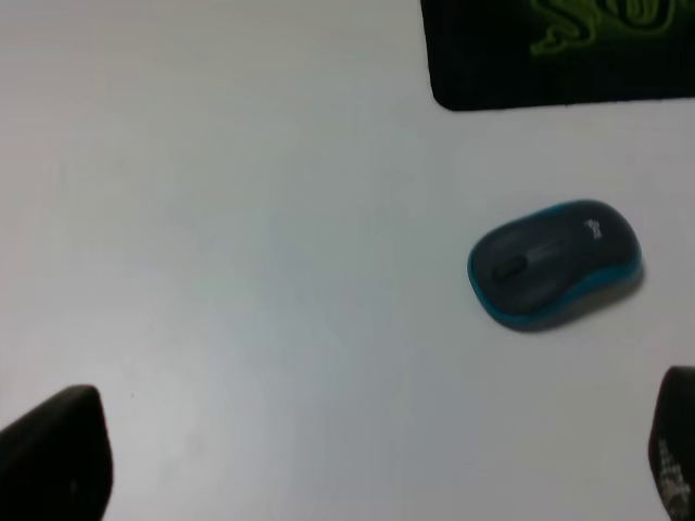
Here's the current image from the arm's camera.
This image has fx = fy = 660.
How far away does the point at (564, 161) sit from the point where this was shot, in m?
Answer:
0.42 meters
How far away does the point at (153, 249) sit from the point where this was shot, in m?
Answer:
0.40 meters
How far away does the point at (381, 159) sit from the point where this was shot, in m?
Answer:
0.43 meters
